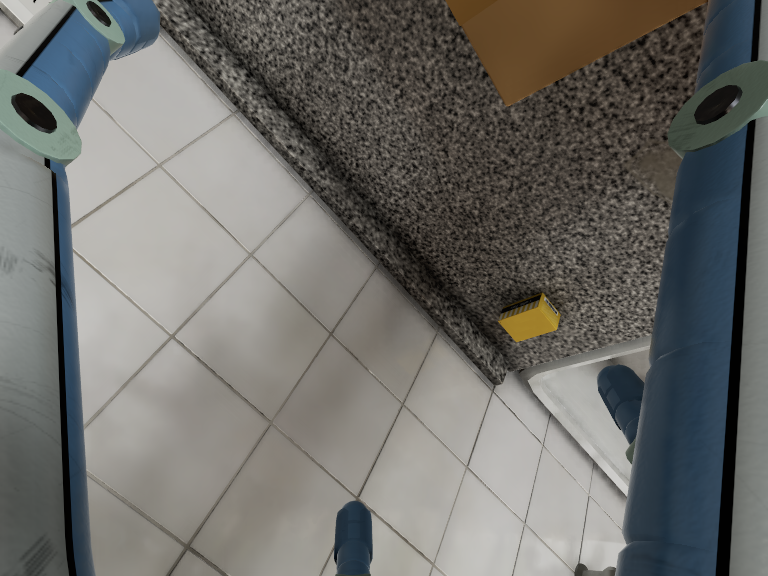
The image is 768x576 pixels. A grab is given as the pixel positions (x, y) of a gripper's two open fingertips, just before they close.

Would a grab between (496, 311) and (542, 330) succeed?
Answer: Yes

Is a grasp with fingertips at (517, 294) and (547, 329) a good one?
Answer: Yes

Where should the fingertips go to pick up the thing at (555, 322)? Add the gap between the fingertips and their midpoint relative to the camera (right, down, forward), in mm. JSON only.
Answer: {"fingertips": [[499, 311], [546, 293]], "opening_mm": 89, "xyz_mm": [213, 23, 795]}

